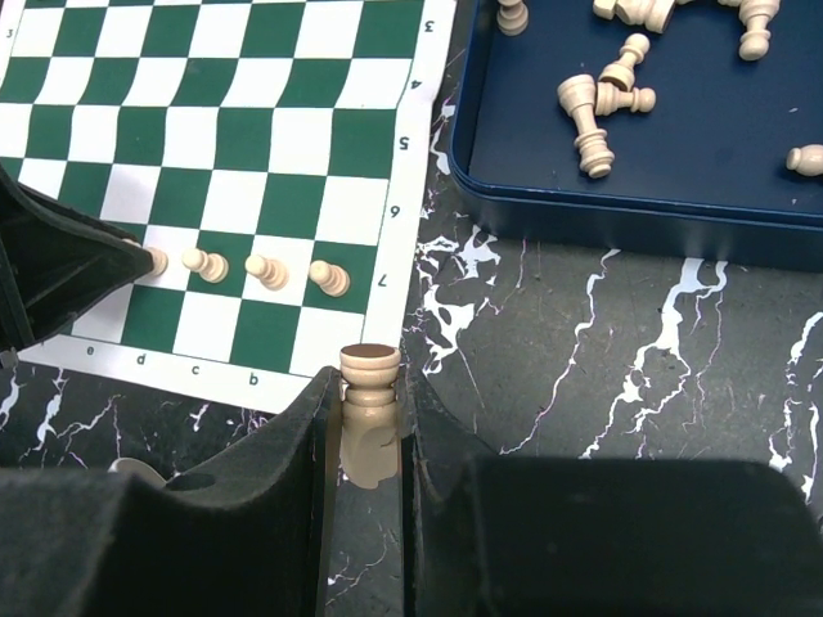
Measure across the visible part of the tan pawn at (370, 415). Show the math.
Real size ≈ 3.9 cm
Edges: (370, 345), (370, 487)
Size in the image = 487 - 345 = 142 px
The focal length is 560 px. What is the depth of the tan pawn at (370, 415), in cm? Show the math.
Depth = focal length × real size / size in the image = 560 × 3.9 / 142 = 15.4 cm
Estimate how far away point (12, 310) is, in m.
0.239
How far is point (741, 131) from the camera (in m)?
0.258
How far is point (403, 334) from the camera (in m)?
0.285
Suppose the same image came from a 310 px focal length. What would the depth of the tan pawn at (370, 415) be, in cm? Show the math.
Depth = focal length × real size / size in the image = 310 × 3.9 / 142 = 8.5 cm
